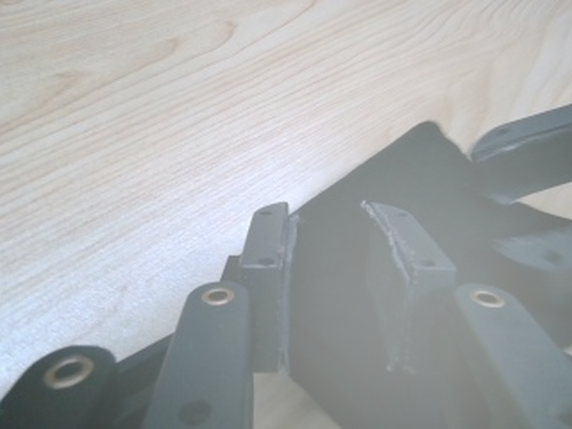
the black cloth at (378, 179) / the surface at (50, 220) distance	12.0 centimeters
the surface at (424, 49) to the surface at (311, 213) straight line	14.9 centimeters
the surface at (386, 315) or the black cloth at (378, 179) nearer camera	The surface at (386, 315)
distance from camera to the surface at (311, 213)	13.6 centimeters
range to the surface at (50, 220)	12.5 centimeters
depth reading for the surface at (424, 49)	22.4 centimeters
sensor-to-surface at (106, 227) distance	12.7 centimeters
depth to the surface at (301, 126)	17.0 centimeters
